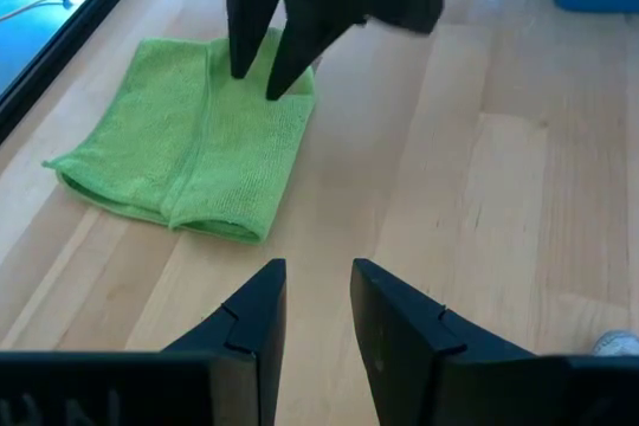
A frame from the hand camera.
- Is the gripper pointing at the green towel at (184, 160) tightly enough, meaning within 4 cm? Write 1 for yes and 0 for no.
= 0
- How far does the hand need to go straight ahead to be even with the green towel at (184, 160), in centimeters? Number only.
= 22.5
